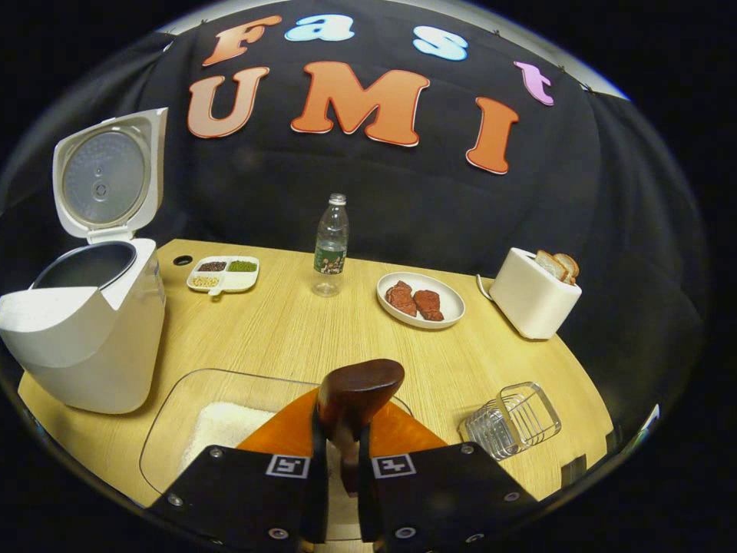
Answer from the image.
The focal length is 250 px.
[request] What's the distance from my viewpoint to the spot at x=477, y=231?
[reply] 76.0 centimeters
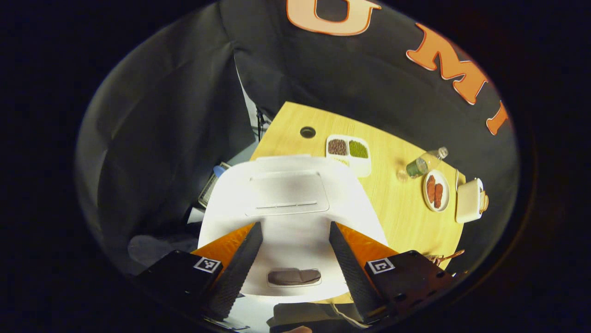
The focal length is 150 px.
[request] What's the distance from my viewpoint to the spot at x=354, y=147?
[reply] 48.9 centimeters
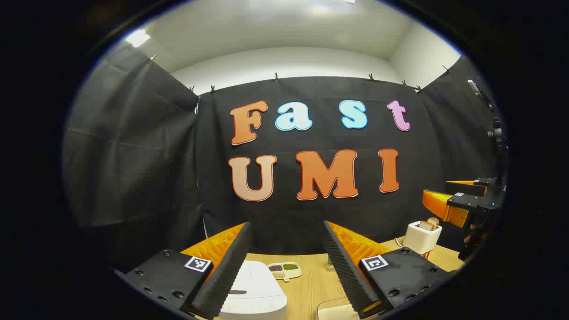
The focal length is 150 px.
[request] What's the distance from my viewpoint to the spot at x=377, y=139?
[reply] 77.1 centimeters
